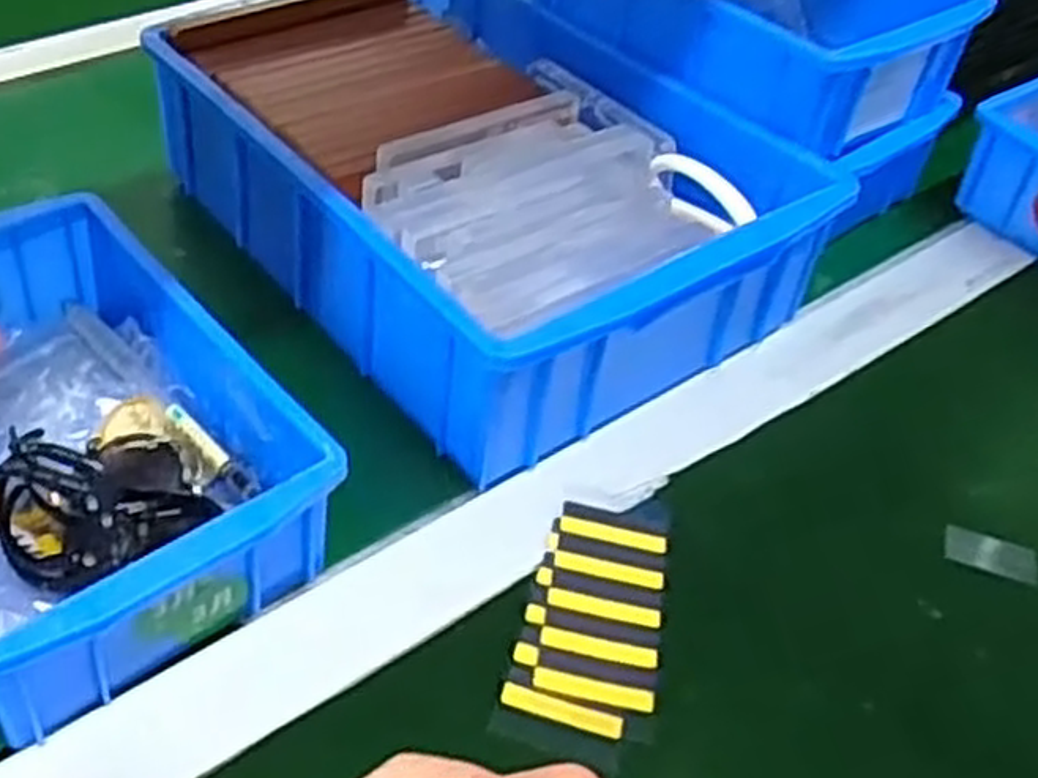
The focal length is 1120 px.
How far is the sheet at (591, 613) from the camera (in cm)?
40.4
